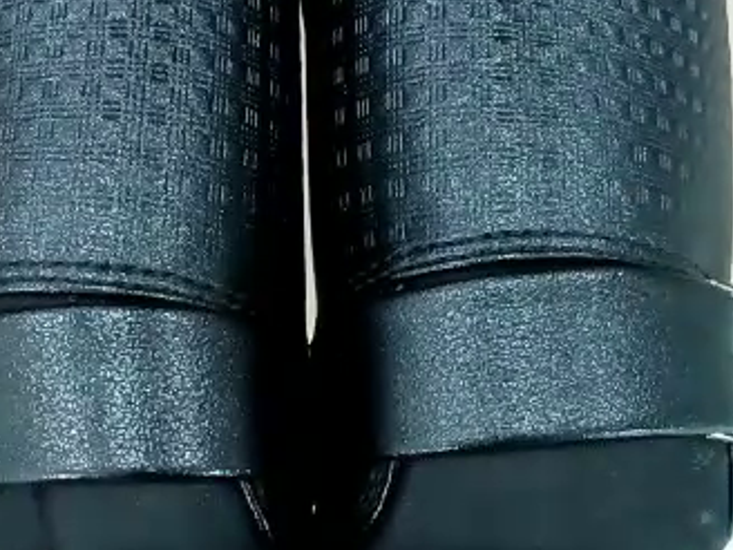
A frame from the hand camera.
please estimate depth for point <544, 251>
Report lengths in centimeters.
9.8 cm
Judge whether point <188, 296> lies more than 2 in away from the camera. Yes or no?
Yes
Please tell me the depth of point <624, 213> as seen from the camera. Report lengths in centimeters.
10.0 cm
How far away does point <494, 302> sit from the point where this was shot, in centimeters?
9.7 cm
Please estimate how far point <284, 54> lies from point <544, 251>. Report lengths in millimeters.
47 mm
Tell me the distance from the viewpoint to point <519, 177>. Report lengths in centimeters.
9.9 cm
